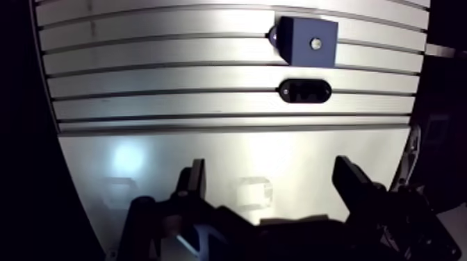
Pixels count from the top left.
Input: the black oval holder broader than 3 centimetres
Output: yes
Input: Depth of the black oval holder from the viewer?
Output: 47.0 centimetres
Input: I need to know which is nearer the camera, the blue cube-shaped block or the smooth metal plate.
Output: the blue cube-shaped block
